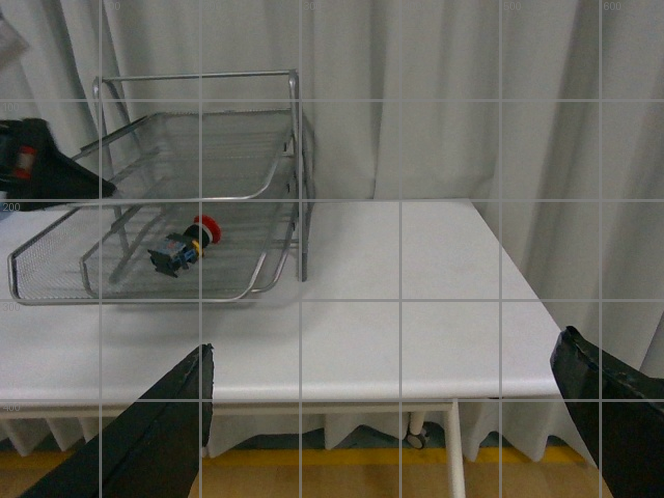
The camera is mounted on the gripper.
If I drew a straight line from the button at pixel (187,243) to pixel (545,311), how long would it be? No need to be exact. The vector from the button at pixel (187,243) to pixel (545,311) has a length of 441 millimeters.
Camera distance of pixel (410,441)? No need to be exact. From the viewpoint of this photo, pixel (410,441) is 1176 millimeters away.
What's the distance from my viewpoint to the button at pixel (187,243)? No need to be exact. The range from the camera to the button at pixel (187,243) is 445 millimeters.
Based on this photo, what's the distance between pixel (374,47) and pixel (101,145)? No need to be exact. As the crow flies, pixel (374,47) to pixel (101,145) is 437 millimeters.
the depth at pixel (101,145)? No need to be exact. Pixel (101,145) lies at roughly 578 millimeters from the camera.
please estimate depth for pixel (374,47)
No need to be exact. From the viewpoint of this photo, pixel (374,47) is 654 millimeters away.
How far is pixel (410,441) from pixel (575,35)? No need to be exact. The real-world distance between pixel (410,441) and pixel (575,35) is approximately 1041 millimeters.
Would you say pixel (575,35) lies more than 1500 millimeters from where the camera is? No
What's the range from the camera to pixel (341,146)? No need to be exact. Pixel (341,146) is at a depth of 744 millimeters.
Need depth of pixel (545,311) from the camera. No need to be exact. Pixel (545,311) appears at a camera distance of 520 millimeters.
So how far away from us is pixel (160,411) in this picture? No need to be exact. Relative to the camera, pixel (160,411) sits at a depth of 74 millimeters.
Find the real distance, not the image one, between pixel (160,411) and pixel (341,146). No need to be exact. The real-world distance between pixel (160,411) and pixel (341,146) is approximately 707 millimeters.
